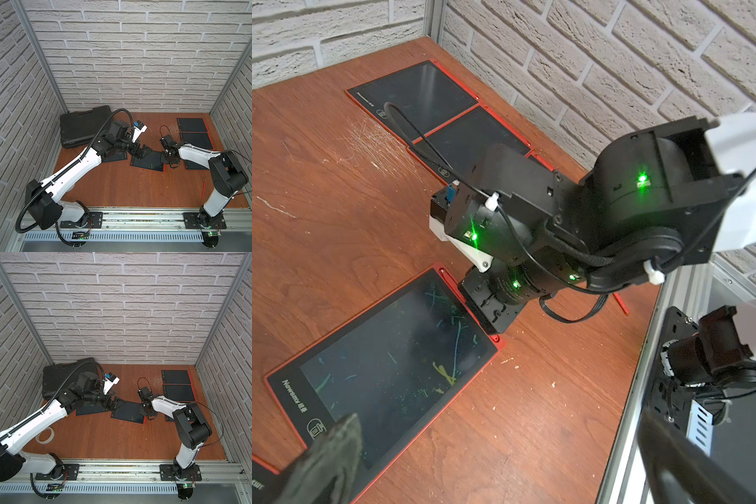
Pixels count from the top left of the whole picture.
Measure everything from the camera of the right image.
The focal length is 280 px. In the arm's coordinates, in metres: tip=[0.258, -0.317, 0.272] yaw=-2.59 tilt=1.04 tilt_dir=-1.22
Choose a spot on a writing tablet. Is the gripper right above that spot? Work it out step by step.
Writing tablet: at (389, 362)
Where the gripper would land: (426, 435)
Error right in the picture ≈ -0.050 m
Error up in the picture ≈ 0.067 m
Picture right, in the arm's axes = (cos(yaw), sin(yaw)) = (cos(-2.59), sin(-2.59)) = (-0.852, -0.524)
Picture up, in the arm's axes = (-sin(yaw), cos(yaw)) = (0.524, -0.852)
Move = error right * picture right + error up * picture up = -0.050 * (-0.852, -0.524) + 0.067 * (0.524, -0.852) = (0.078, -0.031) m
New position = tip + move = (0.258, -0.317) + (0.078, -0.031) = (0.336, -0.348) m
Distance to move = sqrt(0.078^2 + (-0.031)^2) = 0.084 m
Lined up (within 0.02 m)? 0.084 >= 0.02, so no
